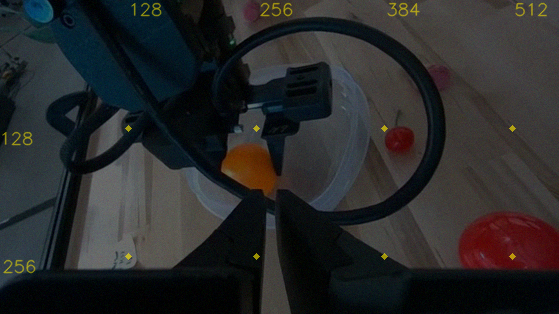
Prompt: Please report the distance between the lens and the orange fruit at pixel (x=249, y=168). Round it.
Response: about 26 cm

